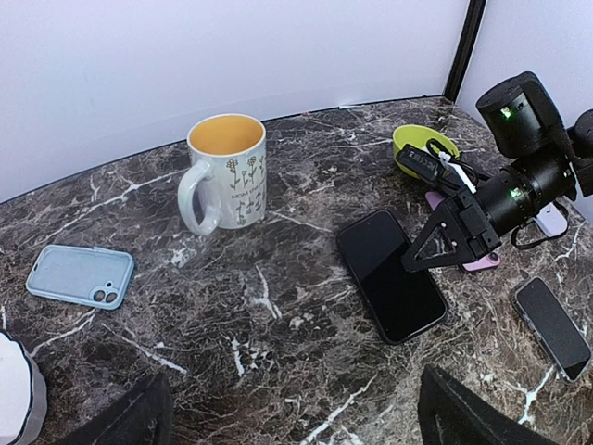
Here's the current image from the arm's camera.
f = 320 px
In the left-right direction, how far is the phone case at 83,275 from the fingers in inches? Tell me briefly.
Around 10.1 inches left.
How far is the phone case at 83,275 in front of your fingers, counting only the gripper's forward direction in inches? Tell me briefly.
Roughly 8.5 inches ahead of the tips.
